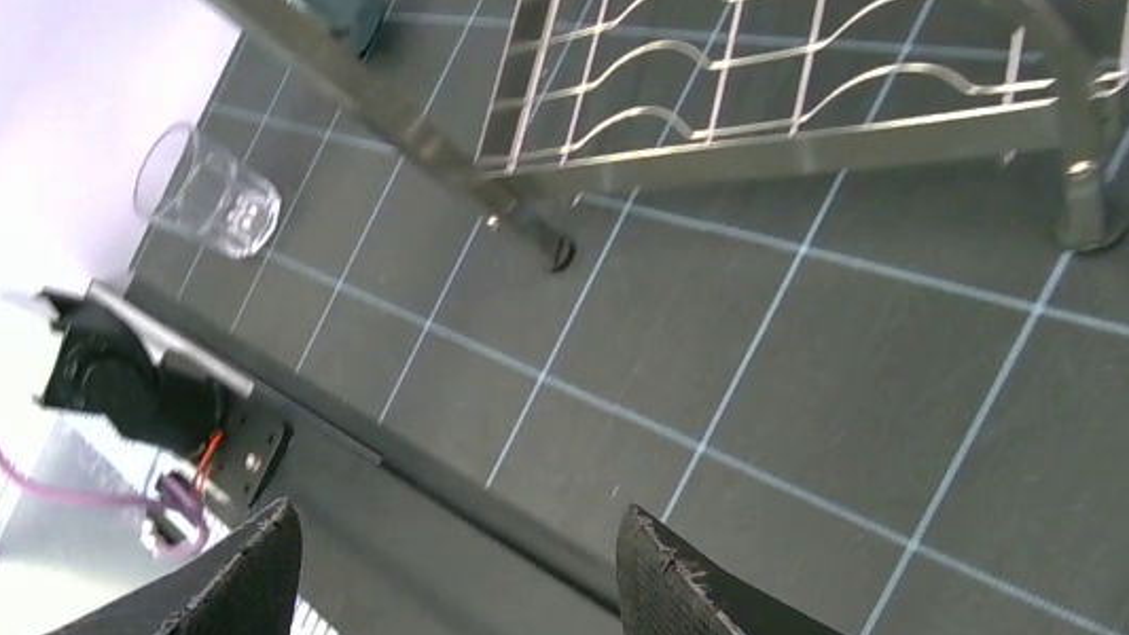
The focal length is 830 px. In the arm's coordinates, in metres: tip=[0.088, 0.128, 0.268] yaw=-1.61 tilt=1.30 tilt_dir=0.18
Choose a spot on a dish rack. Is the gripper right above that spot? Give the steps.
Dish rack: pixel (772, 43)
Going straight down, the gripper lands at: (851, 630)
Offset right in the image ≈ 0.004 m
Offset up in the image ≈ 0.306 m
Image right, in the arm's axes = (cos(yaw), sin(yaw)) = (cos(-1.61), sin(-1.61)) = (-0.039, -0.999)
Image up, in the arm's axes = (-sin(yaw), cos(yaw)) = (0.999, -0.039)
Move = offset right × image right + offset up × image up = 0.004 × (-0.039, -0.999) + 0.306 × (0.999, -0.039) = (0.306, -0.016) m
Goal = tip + move = (0.088, 0.128) + (0.306, -0.016) = (0.394, 0.112) m
Distance to move = √(0.306² + (-0.016)²) = 0.306 m
Lined up (within 0.02 m)? 0.306 ≥ 0.02, so no
